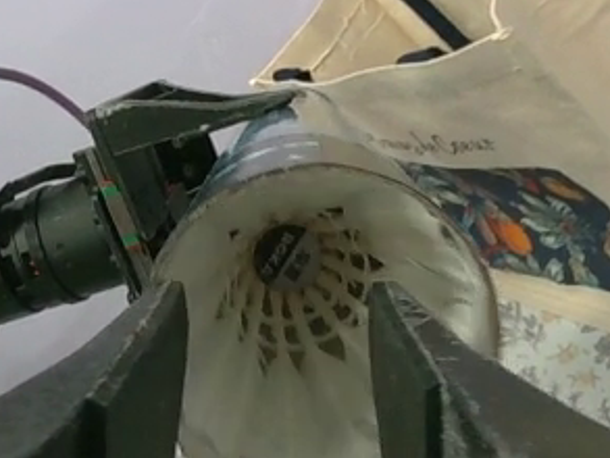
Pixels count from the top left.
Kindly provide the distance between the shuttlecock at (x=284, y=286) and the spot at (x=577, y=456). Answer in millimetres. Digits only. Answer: 110
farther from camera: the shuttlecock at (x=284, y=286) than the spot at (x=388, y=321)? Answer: yep
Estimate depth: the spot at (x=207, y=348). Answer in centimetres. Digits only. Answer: 15.8
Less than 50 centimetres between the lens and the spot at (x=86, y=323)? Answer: nope
